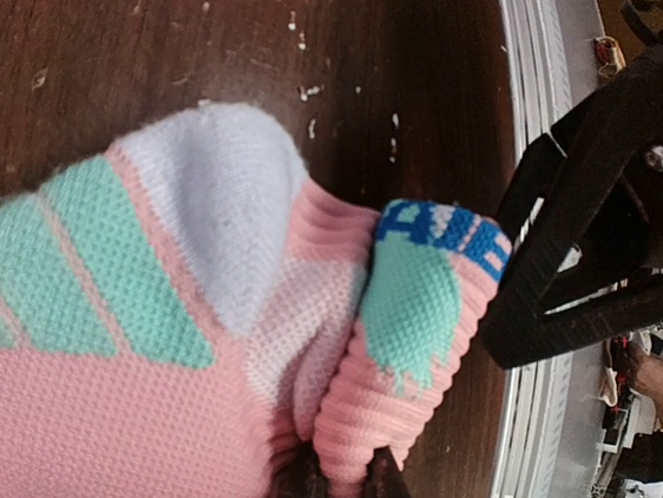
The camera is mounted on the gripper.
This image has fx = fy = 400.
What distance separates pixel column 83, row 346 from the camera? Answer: 5.4cm from the camera.
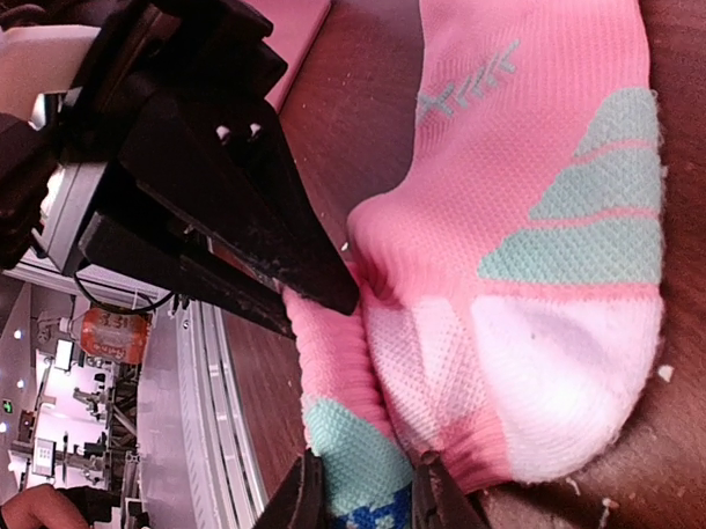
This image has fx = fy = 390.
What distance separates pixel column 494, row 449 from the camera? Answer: 7.9cm from the camera.
